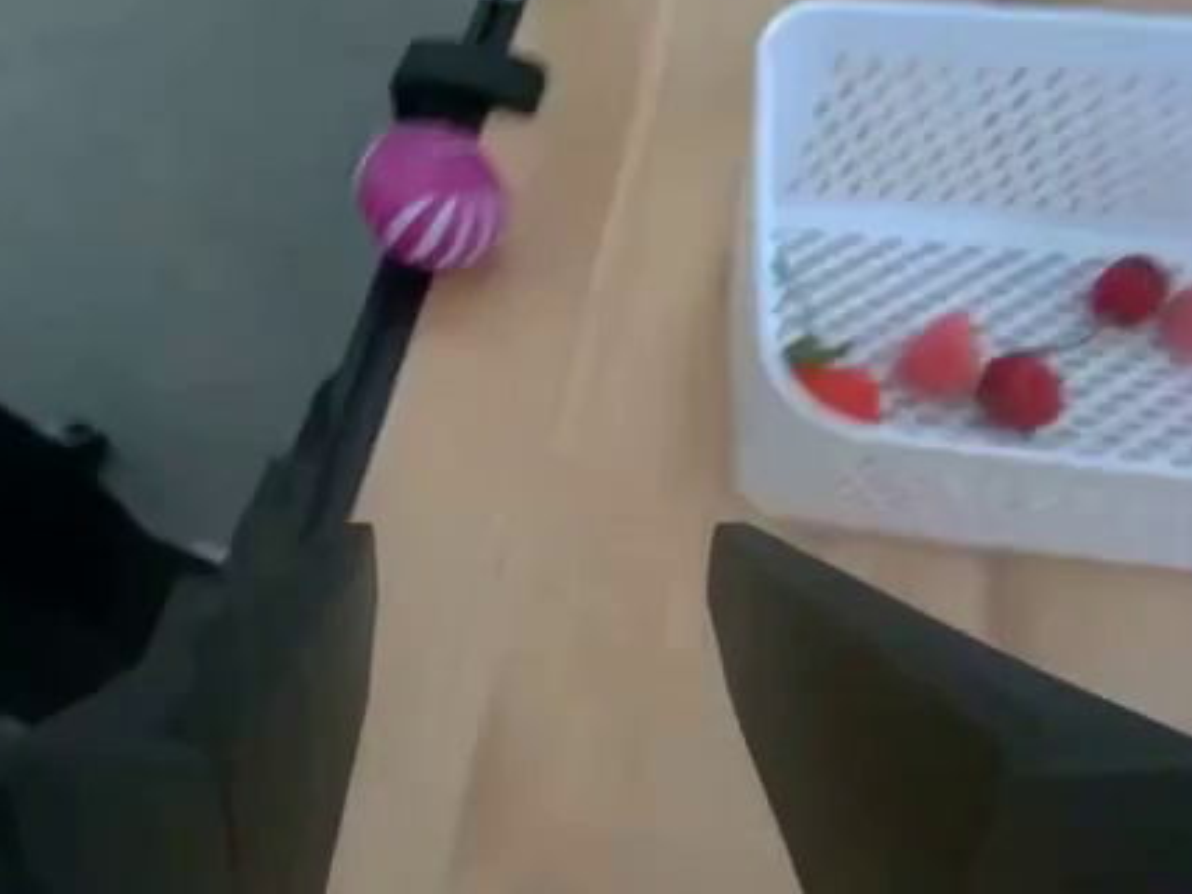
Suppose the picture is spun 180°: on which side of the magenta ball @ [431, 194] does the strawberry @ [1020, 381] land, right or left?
left

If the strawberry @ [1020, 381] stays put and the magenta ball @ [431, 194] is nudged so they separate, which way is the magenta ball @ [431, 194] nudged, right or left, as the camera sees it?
left

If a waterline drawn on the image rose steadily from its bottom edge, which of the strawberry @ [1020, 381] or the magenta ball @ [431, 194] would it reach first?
the strawberry

